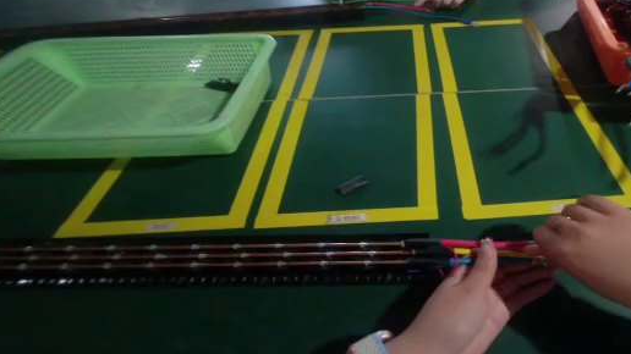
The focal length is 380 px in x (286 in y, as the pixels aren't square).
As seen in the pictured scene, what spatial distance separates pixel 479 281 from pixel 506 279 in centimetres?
4.5

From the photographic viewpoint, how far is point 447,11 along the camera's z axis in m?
0.686

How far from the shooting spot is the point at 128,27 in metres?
0.834

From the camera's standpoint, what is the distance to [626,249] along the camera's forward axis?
8.56 inches

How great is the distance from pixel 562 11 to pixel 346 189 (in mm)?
648

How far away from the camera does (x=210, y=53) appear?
619mm

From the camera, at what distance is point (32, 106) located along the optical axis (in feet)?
2.184

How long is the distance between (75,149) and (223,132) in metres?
0.199

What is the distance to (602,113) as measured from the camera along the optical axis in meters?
0.424

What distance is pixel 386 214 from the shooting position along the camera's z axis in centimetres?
40.9

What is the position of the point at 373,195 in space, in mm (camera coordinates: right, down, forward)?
(66, 28, 431)

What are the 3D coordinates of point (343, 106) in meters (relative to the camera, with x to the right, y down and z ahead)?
(0.041, -0.134, 0.554)

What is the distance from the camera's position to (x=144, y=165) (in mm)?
549

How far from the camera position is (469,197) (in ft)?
1.303

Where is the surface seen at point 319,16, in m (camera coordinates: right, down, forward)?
(0.008, -0.410, 0.736)
